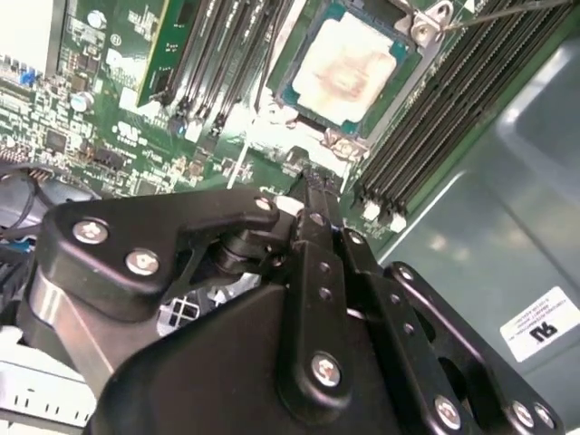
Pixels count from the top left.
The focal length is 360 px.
camera-to-pixel (205, 408) distance = 53mm
camera-to-cpu at pixel (350, 72) distance = 182mm
camera-to-pixel (388, 400) distance = 71mm
camera-to-pixel (95, 337) distance = 63mm
camera-to-pixel (499, 304) distance = 157mm
camera-to-pixel (295, 252) distance = 99mm
pixel (496, 151) distance from lens = 195mm
pixel (95, 337) distance from the cpu at pixel (350, 72) = 165mm
